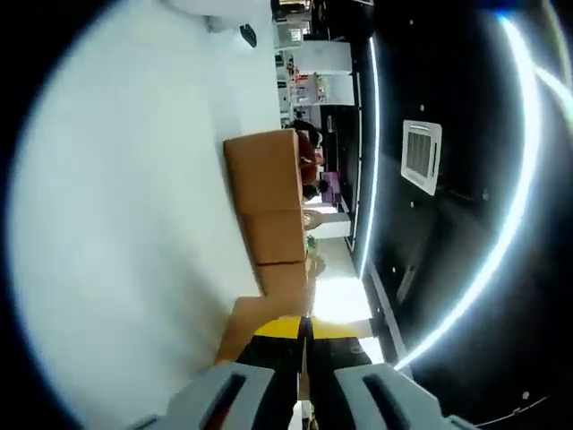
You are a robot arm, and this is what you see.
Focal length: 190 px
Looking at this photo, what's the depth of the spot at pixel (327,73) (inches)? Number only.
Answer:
112.6
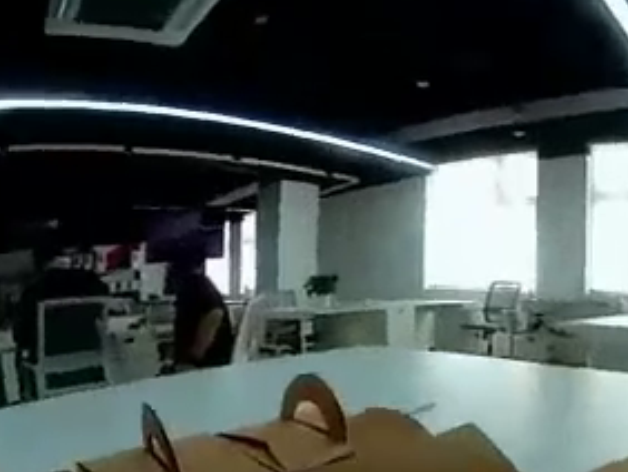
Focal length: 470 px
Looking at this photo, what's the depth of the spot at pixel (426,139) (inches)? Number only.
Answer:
185.3
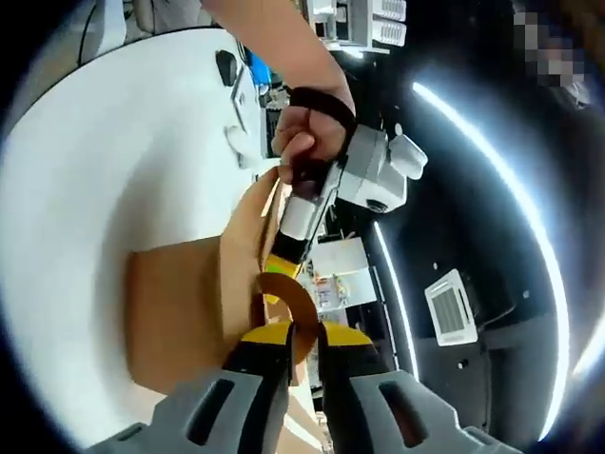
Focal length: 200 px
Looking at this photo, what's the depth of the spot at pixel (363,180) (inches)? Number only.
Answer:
6.1
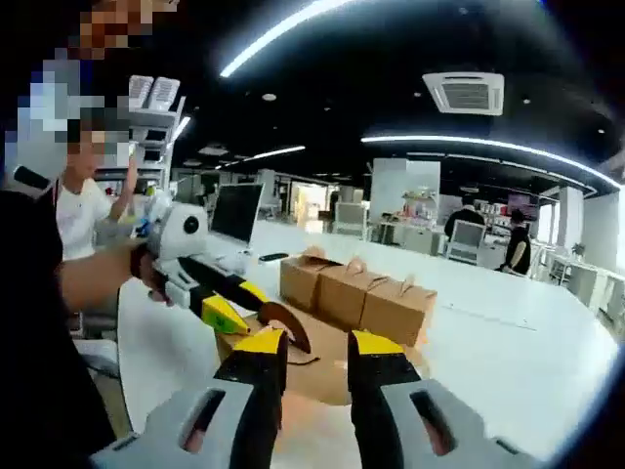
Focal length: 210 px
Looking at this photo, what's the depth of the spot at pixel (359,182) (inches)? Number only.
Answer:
215.1
